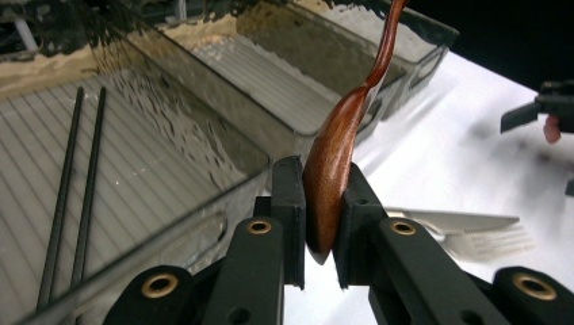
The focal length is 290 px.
* **point column 479, row 109 ↔ the wooden spoon at column 337, row 156 distance:** 41.2 centimeters
* **true distance point column 467, row 199 to point column 383, row 165:** 8.6 centimeters
* **the wooden spoon at column 337, row 156 z distance from camera:** 8.5 centimeters
* **point column 187, row 83 ↔ point column 150, row 248 distance:** 16.5 centimeters
* **point column 179, row 53 camera distance:** 23.6 centimeters
